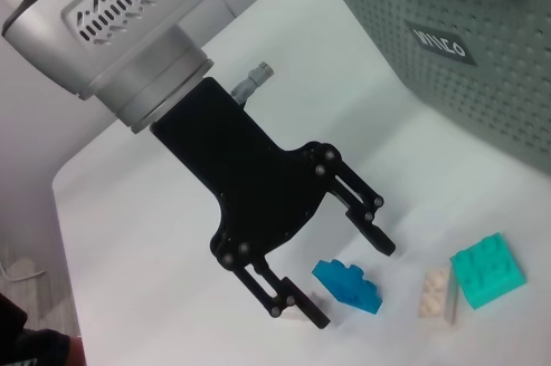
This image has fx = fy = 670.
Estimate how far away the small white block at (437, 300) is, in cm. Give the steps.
Actual span ≈ 3.2 cm
Opposite edges: (435, 325), (441, 267)
Apparent span = √((441 − 435)² + (325 − 267)²) = 58 px
Distance from the camera = focal length × actual span ÷ apparent span = 670 × 3.2 ÷ 58 = 37.0 cm
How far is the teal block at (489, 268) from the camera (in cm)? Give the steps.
Actual span ≈ 3.1 cm
Opposite edges: (460, 283), (512, 257)
Apparent span = √((512 − 460)² + (283 − 257)²) = 58 px
Distance from the camera = focal length × actual span ÷ apparent span = 670 × 3.1 ÷ 58 = 35.8 cm
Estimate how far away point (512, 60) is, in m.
0.30
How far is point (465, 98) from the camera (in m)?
0.39
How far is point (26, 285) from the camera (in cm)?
216.7
